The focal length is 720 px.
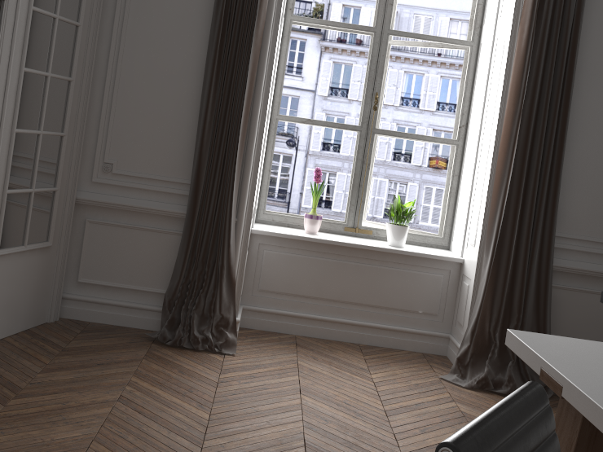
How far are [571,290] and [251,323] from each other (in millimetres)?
2129

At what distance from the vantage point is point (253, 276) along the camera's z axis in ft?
16.6

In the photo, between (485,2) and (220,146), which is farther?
(485,2)

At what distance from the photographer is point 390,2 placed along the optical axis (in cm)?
514

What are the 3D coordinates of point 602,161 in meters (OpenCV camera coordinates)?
(1.94, -0.42, 4.68)

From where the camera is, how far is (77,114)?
436 cm

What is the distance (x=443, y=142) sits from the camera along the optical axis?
528 cm

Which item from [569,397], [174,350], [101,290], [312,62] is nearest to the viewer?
[569,397]

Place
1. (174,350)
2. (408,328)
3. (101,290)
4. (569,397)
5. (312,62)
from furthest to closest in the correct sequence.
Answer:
(312,62)
(408,328)
(101,290)
(174,350)
(569,397)

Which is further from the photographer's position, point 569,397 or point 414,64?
point 414,64

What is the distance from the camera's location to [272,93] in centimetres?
490

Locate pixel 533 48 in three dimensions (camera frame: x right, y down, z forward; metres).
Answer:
(1.46, -1.12, 4.48)

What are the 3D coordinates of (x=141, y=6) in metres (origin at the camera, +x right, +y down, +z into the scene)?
(-1.02, -1.40, 4.46)

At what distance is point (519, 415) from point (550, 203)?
348cm

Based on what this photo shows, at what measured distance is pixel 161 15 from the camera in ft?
14.7

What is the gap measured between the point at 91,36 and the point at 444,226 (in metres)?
2.82

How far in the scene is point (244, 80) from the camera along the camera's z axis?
4448 mm

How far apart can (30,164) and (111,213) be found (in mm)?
721

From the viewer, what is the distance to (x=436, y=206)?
26.8 ft

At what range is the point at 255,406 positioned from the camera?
3.68 metres

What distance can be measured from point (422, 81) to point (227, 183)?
4230 millimetres

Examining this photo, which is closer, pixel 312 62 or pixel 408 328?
pixel 408 328

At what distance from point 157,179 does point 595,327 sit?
2.98 metres
